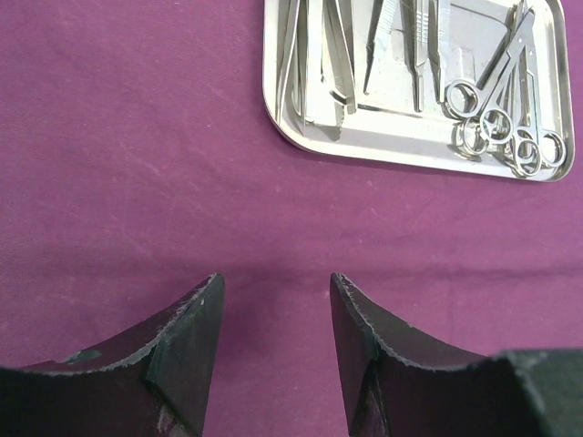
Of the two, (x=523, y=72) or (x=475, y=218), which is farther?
(x=523, y=72)

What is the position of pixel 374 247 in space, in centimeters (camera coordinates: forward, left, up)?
(20.8, -4.5, -1.5)

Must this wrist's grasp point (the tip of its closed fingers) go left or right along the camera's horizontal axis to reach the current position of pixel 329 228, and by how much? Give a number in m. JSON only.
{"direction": "right", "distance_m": 0.026}

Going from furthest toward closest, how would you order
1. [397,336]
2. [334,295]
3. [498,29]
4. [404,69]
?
[498,29] > [404,69] > [334,295] > [397,336]

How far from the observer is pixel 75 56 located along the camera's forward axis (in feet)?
0.54

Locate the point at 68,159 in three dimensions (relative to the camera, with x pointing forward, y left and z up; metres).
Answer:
(0.160, 0.104, 0.028)

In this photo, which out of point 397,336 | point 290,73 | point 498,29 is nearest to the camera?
point 397,336

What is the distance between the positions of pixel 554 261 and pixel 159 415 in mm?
284

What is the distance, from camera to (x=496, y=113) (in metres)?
0.25

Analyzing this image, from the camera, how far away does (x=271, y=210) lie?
0.624 ft

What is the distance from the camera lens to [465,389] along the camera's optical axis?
0.139ft

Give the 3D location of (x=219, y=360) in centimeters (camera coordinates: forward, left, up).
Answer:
(17.3, 3.8, -6.8)

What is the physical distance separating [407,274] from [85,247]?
6.78 inches

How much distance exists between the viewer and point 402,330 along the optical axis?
0.284 feet

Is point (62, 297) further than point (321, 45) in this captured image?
No

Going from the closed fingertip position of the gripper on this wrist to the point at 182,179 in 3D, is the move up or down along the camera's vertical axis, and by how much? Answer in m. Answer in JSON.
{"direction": "up", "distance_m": 0.045}

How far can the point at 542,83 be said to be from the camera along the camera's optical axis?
273 mm

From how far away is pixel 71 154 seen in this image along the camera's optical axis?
161 mm

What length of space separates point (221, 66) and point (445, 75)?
0.501 feet

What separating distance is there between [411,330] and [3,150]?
0.18m

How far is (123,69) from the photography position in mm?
173

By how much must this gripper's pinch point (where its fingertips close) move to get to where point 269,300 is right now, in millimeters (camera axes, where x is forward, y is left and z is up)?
(36, 7, -17)

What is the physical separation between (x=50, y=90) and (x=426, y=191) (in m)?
0.21

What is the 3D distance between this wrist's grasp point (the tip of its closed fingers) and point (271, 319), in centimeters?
4.4

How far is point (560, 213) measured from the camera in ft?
0.87

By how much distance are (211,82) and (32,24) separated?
0.08 metres

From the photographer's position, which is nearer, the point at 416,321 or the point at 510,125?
the point at 416,321
